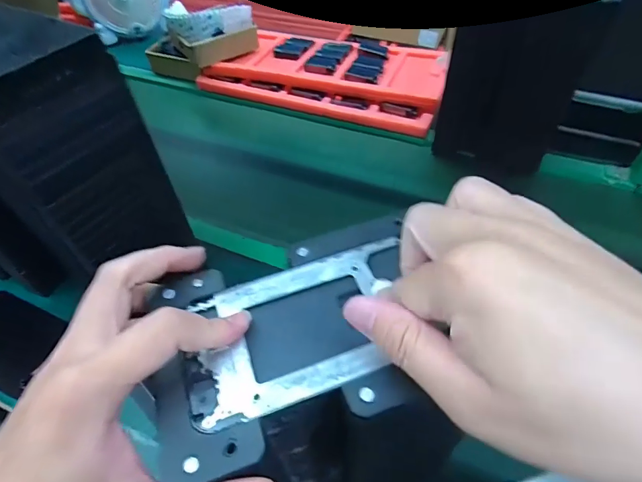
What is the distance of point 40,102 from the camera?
29.6cm

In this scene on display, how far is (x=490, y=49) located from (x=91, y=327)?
70.2 centimetres

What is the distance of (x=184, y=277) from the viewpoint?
0.757 feet

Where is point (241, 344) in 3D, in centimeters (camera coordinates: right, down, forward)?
(-4.1, 5.4, 20.8)

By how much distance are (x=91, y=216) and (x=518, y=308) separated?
35.5 cm

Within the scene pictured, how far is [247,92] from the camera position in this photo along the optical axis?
918 mm

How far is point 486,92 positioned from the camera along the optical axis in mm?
687

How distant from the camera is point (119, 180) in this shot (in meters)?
0.362

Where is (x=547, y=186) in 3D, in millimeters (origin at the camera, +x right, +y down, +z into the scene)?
(409, -99, 717)

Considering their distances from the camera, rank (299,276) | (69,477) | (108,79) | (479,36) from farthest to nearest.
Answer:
(479,36) → (108,79) → (299,276) → (69,477)

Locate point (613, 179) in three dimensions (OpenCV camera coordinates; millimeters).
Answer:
(512, -108, 694)

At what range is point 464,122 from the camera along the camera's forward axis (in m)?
0.719

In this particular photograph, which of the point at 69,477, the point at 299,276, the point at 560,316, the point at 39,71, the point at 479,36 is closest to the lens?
the point at 560,316

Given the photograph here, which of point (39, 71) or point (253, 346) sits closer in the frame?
point (253, 346)

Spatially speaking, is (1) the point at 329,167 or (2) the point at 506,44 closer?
(2) the point at 506,44

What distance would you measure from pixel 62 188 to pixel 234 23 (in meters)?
0.743

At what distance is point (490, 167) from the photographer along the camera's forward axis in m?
0.746

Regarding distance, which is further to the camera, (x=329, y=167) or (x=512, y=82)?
(x=329, y=167)

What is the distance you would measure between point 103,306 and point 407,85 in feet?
2.544

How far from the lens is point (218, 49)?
927mm

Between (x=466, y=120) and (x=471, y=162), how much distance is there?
0.274 feet

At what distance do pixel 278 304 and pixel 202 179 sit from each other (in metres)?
0.808

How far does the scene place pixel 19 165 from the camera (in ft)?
0.986
